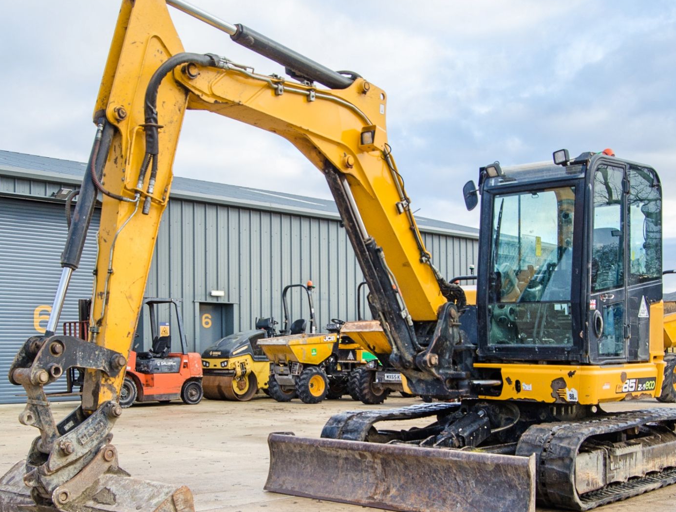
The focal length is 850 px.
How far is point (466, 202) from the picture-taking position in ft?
26.6

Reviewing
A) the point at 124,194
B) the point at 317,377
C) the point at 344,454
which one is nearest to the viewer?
the point at 124,194

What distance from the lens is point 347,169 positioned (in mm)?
7312

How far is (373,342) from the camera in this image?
1046 cm

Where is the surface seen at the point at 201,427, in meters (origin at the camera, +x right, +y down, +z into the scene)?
(-2.21, 2.78, 13.68)

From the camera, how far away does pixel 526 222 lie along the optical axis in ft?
25.5

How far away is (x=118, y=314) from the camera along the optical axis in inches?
215

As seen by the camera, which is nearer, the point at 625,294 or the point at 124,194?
the point at 124,194

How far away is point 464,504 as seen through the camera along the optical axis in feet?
20.9

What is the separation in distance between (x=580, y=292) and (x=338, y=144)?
2416 mm

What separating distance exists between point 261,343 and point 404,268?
11687mm

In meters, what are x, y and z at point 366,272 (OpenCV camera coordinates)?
(0.25, 0.15, 7.56)

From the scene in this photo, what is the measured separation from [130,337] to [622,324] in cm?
444

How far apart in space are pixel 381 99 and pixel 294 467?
134 inches

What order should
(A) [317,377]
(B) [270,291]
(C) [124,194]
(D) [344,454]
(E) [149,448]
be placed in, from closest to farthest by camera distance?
(C) [124,194] < (D) [344,454] < (E) [149,448] < (A) [317,377] < (B) [270,291]

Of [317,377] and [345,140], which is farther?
[317,377]

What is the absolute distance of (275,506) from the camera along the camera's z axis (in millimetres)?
6957

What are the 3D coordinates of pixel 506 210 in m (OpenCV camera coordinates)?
(1.56, -0.42, 7.89)

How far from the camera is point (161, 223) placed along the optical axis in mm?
21971

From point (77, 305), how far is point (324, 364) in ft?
21.1

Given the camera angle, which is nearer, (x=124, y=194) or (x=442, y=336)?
(x=124, y=194)

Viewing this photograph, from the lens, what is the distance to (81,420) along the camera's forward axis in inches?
210

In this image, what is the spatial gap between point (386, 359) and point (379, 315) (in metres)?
0.70
